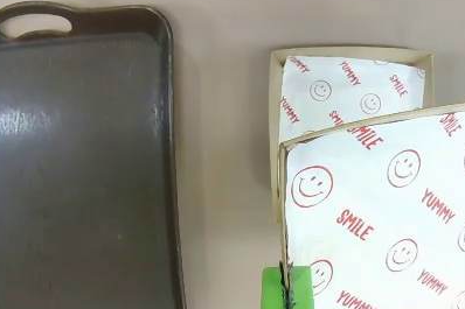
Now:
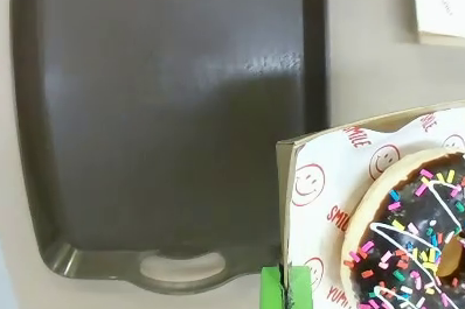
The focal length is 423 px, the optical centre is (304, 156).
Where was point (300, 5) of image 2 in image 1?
[161, 172]
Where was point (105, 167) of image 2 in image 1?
[19, 289]
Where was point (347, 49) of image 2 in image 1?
[212, 215]
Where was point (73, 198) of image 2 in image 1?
[0, 306]
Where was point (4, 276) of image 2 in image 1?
out of view
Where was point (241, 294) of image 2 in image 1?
out of view
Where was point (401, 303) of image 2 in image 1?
out of view
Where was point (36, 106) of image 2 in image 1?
out of view
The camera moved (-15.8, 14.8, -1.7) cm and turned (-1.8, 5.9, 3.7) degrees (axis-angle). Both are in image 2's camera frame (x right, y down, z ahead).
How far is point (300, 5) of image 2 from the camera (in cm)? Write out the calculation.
In image 1: (161, 172)
Lens distortion: too large to triangulate
Estimated depth: about 36.2 cm
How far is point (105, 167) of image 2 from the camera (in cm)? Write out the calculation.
In image 1: (19, 289)
Lens distortion: too large to triangulate
Estimated depth: about 36.8 cm
